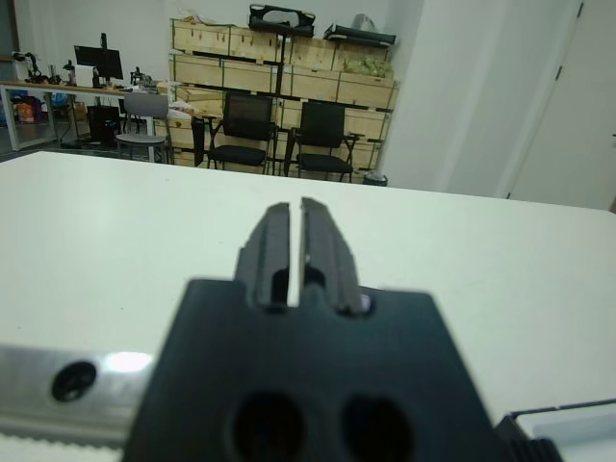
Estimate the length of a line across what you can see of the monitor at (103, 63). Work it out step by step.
Physical size ≈ 45.9 cm
Edges: (77, 60), (120, 65)
Size in pixels = √((120 - 77)² + (65 - 60)²) = 43 px
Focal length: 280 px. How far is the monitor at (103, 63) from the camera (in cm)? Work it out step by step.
Distance from the camera = focal length · physical size / size in pixels = 280 · 45.9 / 43 = 298.9 cm
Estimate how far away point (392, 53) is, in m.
2.740
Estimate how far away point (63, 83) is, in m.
3.017
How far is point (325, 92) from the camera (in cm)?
272.0
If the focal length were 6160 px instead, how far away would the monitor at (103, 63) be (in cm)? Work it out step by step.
Distance from the camera = focal length · physical size / size in pixels = 6160 · 45.9 / 43 = 6575.4 cm
